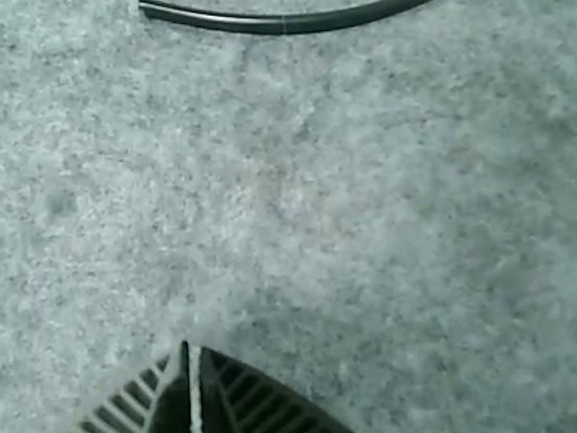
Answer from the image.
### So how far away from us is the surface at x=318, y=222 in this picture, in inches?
6.1 in.

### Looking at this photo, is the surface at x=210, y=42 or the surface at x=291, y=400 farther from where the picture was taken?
The surface at x=210, y=42.

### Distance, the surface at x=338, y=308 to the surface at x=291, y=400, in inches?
1.9 in.

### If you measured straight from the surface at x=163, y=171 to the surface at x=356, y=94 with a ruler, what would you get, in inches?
2.0 in.

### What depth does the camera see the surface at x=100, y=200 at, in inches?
6.1 in.

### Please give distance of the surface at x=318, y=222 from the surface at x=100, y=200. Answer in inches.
2.1 in.

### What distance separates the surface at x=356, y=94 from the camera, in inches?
6.4 in.

